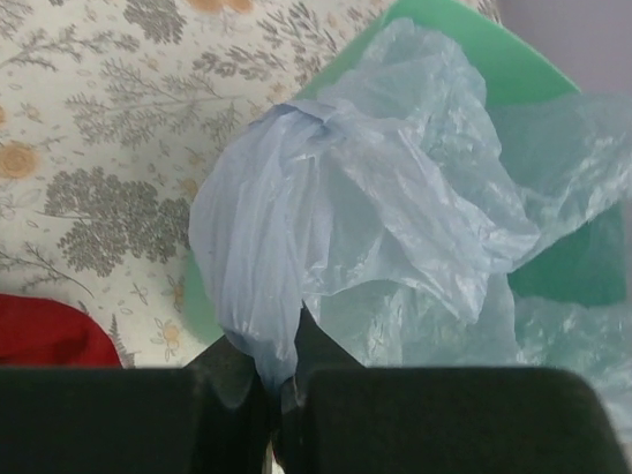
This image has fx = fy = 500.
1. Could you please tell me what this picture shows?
A dark gripper is holding a thin, translucent plastic bag over a green container that stands on a floral-patterned surface.
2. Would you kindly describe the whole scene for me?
A crumpled, translucent plastic bag is held by a dark gripper at the bottom of the view, and it spreads over a green container. The surface beneath is pale with a pattern of flowers and leafy sprigs. Part of a red object is visible at the lower left.
3. I need to know: is pixel (73, 4) nearer the camera than pixel (601, 326) is? (yes/no)
no
4. If you measured from the camera, would the bin at (501, 61) or pixel (195, 64) be closer?
It looks like the bin at (501, 61) is nearer.
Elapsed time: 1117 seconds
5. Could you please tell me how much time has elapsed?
The elapsed time is 1117 seconds.
